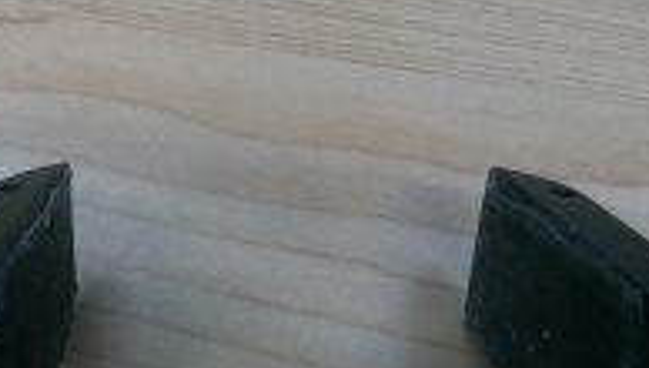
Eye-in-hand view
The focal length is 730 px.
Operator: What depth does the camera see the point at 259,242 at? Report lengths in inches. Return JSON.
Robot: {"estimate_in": 4.5}
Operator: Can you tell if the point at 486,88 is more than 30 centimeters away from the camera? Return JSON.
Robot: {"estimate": false}
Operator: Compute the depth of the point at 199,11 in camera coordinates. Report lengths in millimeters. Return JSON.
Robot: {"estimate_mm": 135}
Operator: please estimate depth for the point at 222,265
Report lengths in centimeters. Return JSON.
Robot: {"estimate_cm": 11.1}
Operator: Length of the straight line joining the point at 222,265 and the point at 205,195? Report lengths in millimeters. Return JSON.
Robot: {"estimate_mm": 12}
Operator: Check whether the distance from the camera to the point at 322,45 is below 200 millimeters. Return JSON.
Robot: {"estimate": true}
